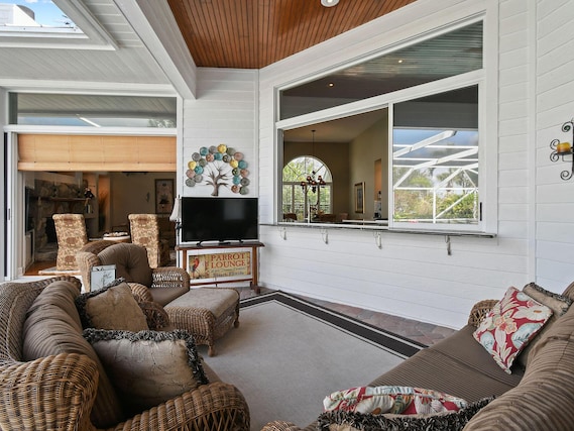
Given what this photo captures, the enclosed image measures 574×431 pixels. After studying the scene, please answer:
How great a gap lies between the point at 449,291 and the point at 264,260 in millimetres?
2508

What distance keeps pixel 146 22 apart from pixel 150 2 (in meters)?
0.18

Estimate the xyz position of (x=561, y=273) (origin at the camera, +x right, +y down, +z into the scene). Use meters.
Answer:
(2.20, 0.46, 2.50)

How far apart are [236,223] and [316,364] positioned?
2.35m

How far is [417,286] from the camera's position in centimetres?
335

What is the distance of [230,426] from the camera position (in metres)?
1.09

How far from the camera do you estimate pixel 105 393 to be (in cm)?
99

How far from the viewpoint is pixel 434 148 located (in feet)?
11.0

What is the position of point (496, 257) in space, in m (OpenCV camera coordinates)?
(1.96, 0.40, 2.90)

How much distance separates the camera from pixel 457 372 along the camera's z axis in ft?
4.95

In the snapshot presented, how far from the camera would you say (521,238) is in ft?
9.12

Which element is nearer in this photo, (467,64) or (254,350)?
(254,350)

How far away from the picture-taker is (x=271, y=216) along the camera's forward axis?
4.55 meters

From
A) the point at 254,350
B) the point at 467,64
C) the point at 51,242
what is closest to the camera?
the point at 254,350

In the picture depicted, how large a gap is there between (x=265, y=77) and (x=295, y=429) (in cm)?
461

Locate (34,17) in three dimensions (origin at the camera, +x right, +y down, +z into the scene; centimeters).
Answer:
(-261, -204, 302)

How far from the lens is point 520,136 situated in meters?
2.77

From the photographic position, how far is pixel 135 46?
11.5 ft

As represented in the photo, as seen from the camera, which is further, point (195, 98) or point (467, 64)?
point (195, 98)

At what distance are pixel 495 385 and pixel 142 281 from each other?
2.93 m

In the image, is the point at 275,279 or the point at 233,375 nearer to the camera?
the point at 233,375

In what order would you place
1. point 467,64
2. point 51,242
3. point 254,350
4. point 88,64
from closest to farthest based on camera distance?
point 254,350 → point 467,64 → point 88,64 → point 51,242

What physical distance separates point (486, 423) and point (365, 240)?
311 centimetres
